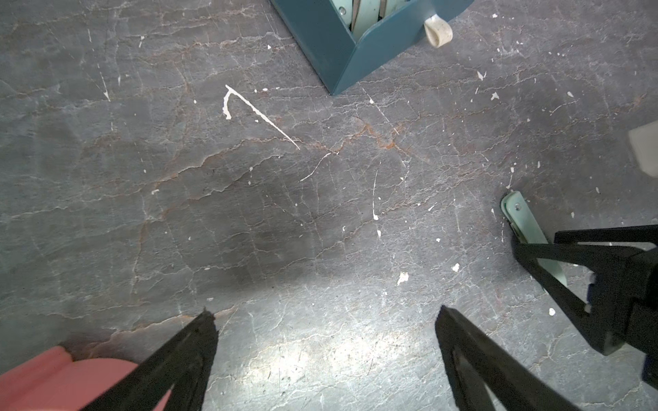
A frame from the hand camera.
In camera coordinates, the surface at (292, 288) has a depth of 16.6cm.
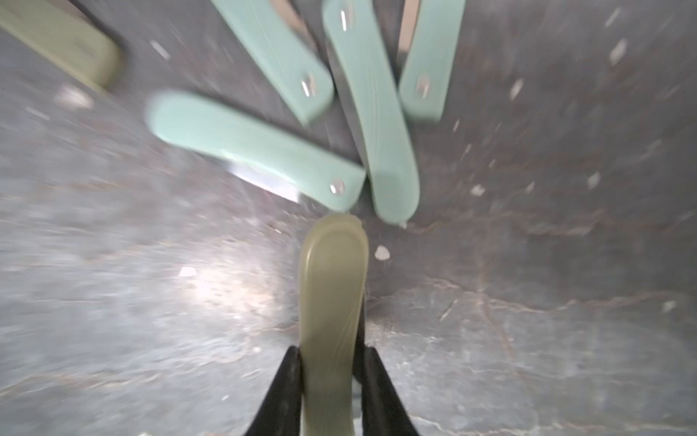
In camera coordinates, the surface at (329, 182) has a depth of 11.5cm.
